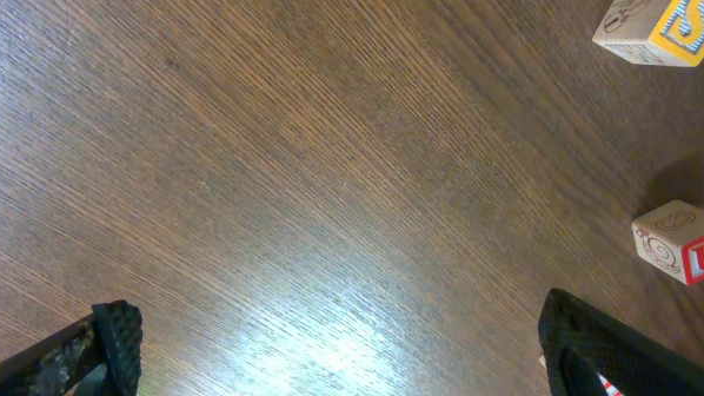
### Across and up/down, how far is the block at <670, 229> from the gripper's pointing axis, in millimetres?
191 to the right / 43 down

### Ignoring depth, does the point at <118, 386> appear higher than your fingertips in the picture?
no

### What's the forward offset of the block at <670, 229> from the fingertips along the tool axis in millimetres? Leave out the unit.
108

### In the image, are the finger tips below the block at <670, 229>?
yes

